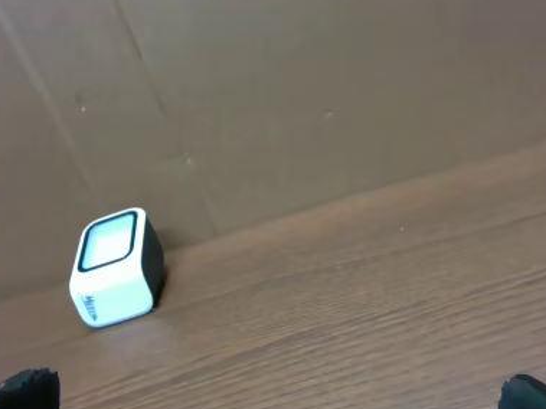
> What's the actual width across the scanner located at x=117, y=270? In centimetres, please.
Approximately 11.8cm.
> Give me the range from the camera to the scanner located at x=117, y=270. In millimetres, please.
The camera is 520mm from the scanner located at x=117, y=270.
